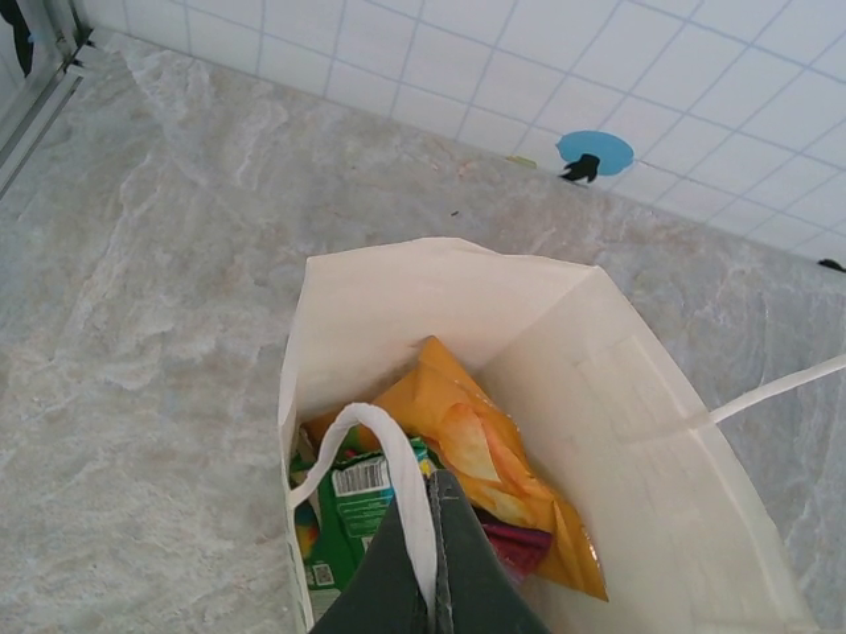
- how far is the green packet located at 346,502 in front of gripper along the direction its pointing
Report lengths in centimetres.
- 13.4 cm more.
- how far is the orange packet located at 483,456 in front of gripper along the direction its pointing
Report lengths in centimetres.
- 13.0 cm more.
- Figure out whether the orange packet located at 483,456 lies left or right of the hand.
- Right!
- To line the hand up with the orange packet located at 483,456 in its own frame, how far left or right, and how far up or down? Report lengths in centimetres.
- The gripper should go 2.9 cm to the right and 10.8 cm down.
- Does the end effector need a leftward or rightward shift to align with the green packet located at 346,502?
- I'm going with left.
